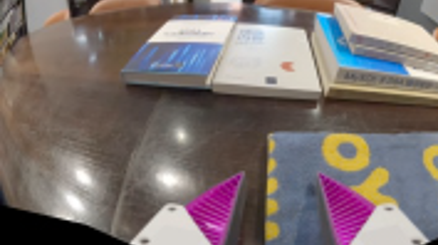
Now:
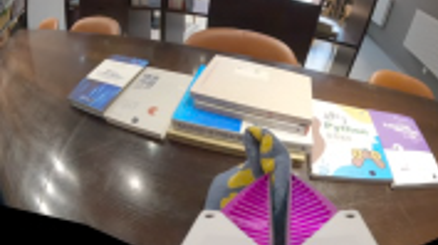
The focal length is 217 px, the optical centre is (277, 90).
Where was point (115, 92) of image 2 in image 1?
[215, 50]
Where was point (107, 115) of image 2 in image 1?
[217, 80]
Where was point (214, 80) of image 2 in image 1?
[362, 22]
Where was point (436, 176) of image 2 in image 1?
out of view
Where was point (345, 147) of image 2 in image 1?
out of view
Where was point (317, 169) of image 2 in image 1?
out of view
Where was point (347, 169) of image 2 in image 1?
out of view
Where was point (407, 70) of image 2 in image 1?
hidden
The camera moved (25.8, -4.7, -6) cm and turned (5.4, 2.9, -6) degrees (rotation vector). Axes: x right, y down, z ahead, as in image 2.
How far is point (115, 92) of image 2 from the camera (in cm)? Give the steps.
In image 1: (215, 50)
Lens distortion: too large to triangulate
Depth by eye ≈ 38.5 cm
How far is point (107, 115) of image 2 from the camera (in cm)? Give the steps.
In image 1: (217, 80)
Lens distortion: too large to triangulate
Depth by eye ≈ 34.5 cm
